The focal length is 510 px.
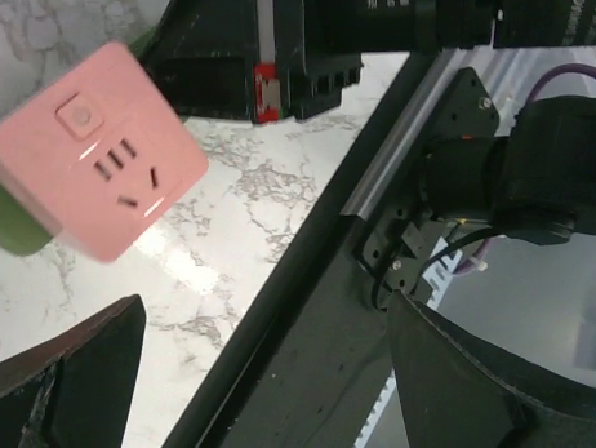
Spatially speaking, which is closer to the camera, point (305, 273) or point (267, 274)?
point (267, 274)

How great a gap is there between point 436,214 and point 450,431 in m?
0.33

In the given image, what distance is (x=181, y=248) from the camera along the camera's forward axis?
29.5 centimetres

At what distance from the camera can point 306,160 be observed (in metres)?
0.35

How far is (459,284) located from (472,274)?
0.02 m

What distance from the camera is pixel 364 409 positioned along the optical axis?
15.62 inches

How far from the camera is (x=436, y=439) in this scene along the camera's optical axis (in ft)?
0.35

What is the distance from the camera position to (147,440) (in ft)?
0.95

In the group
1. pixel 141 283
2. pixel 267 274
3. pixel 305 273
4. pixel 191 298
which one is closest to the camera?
pixel 141 283

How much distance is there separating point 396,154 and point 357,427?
216 mm

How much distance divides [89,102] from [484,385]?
0.476ft

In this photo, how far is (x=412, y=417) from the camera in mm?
125

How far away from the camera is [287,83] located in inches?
6.54

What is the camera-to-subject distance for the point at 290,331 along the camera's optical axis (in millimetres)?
349

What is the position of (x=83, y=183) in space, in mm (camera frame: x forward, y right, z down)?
(166, -72, -13)

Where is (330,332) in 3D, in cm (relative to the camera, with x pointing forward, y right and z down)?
(37.0, 2.4, 8.0)

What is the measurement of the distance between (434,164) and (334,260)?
4.28 inches

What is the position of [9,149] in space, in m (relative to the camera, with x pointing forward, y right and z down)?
(0.153, -0.090, -0.023)

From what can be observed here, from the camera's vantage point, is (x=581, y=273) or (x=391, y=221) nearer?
(x=391, y=221)

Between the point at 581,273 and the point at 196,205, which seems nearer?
the point at 196,205

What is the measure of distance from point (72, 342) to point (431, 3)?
136mm

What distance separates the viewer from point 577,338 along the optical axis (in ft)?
2.06

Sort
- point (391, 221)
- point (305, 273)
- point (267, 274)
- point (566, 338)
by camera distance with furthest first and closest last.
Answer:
1. point (566, 338)
2. point (391, 221)
3. point (305, 273)
4. point (267, 274)
